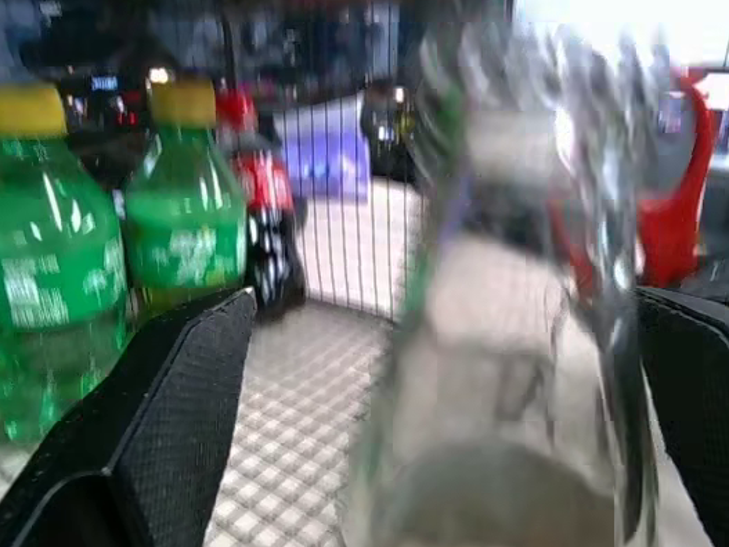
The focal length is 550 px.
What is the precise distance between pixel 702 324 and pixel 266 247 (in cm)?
30.4

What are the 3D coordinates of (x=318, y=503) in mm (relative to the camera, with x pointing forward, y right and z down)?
(230, -19, 96)

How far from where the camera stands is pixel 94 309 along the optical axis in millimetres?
248

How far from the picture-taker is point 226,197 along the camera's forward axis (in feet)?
0.94

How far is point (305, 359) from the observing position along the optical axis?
34.3cm

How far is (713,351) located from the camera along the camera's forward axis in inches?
2.85

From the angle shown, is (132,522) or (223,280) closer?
(132,522)

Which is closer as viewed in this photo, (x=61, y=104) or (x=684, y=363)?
(x=684, y=363)

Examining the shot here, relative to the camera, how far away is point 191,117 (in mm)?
273

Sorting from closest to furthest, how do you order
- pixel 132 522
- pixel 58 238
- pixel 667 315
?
pixel 132 522 < pixel 667 315 < pixel 58 238

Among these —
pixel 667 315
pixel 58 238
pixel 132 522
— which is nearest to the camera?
pixel 132 522

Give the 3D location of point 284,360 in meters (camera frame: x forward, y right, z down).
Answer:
(0.341, -0.049, 0.054)

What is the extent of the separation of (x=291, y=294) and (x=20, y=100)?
19.4 centimetres

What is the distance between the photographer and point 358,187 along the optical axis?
703 mm

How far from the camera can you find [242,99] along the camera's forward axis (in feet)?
1.28

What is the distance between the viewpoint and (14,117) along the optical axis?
8.70 inches

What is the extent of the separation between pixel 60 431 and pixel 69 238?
0.20 metres

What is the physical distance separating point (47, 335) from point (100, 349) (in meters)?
0.02

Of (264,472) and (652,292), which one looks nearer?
(652,292)

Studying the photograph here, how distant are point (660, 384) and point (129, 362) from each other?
8.0cm

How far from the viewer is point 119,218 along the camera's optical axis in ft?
0.92

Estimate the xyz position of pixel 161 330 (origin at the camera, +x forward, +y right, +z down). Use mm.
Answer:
(76, -28, 8)
